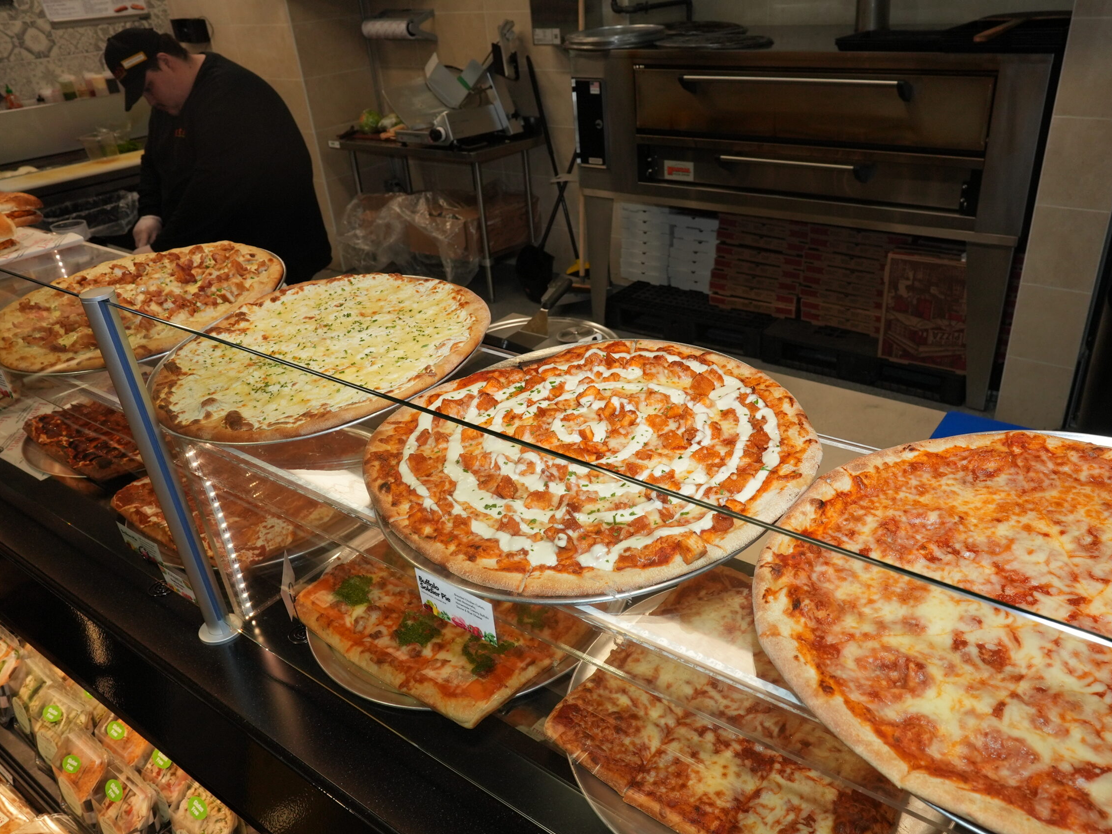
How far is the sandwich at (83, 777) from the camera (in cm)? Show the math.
Opposite edges: (88, 733), (73, 812)
Physical span ≈ 12.8 cm
Span in the image = sqrt((88 - 73)^2 + (812 - 733)^2) = 80 px
Focal length ≈ 840 px
Distance from the camera = focal length * physical span / span in the image = 840 * 12.8 / 80 = 134.4 cm
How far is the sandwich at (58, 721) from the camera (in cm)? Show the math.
Opposite edges: (39, 752), (90, 708)
Physical span ≈ 11.2 cm
Span in the image = sqrt((90 - 39)^2 + (752 - 708)^2) = 67 px
Distance from the camera = focal length * physical span / span in the image = 840 * 11.2 / 67 = 140.4 cm
